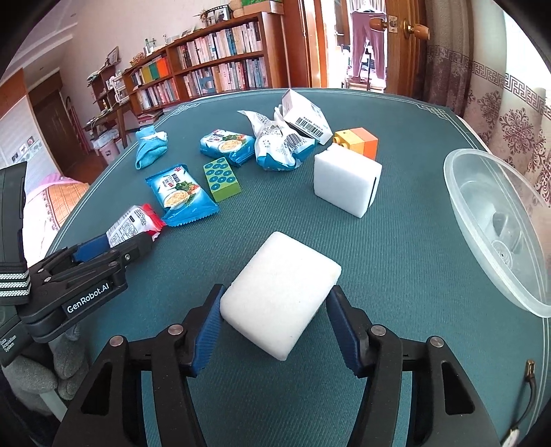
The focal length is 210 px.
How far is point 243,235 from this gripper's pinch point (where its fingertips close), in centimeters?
6.7

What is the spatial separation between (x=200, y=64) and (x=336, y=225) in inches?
60.61

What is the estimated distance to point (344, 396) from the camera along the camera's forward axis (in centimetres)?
9.4

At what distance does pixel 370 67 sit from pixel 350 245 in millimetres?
2985

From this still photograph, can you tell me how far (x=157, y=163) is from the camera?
0.956 ft

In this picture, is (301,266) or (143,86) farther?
(143,86)

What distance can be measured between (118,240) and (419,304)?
247mm

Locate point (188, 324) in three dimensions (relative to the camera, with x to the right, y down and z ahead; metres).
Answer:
(-0.037, 0.039, 0.078)

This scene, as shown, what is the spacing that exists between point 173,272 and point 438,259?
0.734ft

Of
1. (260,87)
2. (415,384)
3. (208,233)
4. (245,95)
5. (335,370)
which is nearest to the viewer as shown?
(415,384)

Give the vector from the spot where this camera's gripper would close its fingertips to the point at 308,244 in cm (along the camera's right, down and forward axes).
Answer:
(2.4, -2.7, 3.5)

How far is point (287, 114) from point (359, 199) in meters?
0.137

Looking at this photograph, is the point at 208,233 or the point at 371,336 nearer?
the point at 371,336

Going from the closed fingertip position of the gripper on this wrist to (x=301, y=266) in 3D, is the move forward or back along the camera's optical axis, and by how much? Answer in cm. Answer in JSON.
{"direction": "back", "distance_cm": 2.0}

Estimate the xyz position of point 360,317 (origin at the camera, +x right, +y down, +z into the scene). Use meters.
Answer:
(0.038, 0.038, 0.084)

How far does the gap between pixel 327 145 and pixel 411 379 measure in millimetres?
260

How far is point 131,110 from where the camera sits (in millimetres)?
1562

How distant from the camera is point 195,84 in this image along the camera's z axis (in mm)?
1211

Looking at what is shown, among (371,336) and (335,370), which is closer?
(371,336)

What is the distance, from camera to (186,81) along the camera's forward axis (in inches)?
47.67

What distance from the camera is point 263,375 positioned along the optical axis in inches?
4.31

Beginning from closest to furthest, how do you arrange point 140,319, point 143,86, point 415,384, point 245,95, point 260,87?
1. point 415,384
2. point 140,319
3. point 245,95
4. point 260,87
5. point 143,86

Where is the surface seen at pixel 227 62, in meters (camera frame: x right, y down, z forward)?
(-0.320, -1.103, 1.017)

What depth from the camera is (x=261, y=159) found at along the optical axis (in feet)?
0.613

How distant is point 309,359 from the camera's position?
0.368ft

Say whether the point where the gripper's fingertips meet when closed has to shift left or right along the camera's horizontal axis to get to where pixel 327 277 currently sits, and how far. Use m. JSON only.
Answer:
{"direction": "right", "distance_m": 0.025}

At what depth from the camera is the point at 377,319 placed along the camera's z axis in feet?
0.393
